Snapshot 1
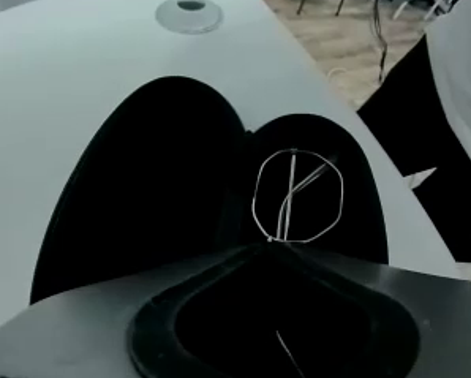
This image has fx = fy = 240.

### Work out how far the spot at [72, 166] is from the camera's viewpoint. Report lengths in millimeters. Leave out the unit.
129

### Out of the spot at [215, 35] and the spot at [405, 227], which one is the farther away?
spot at [215, 35]

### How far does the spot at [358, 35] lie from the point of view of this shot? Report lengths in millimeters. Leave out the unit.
1230

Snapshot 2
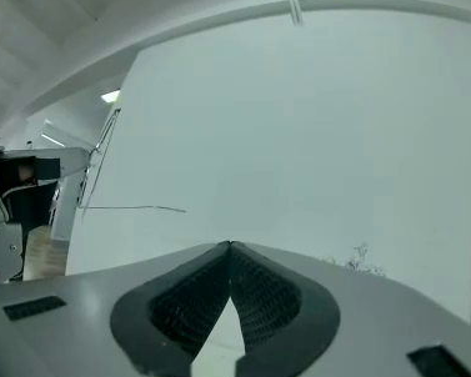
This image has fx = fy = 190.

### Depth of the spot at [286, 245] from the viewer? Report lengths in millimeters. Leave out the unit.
452

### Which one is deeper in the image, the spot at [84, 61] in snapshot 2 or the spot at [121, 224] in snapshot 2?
spot at [84, 61] in snapshot 2

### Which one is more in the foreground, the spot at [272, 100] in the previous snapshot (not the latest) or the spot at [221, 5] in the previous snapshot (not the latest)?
spot at [272, 100] in the previous snapshot (not the latest)

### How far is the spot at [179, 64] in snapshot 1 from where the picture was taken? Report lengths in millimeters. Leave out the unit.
161

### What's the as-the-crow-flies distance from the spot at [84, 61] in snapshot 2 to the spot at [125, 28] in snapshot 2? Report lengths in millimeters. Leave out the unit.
486

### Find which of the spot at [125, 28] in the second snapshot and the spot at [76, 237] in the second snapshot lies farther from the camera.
spot at [125, 28] in the second snapshot

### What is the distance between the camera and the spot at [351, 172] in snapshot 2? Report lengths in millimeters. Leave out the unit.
437

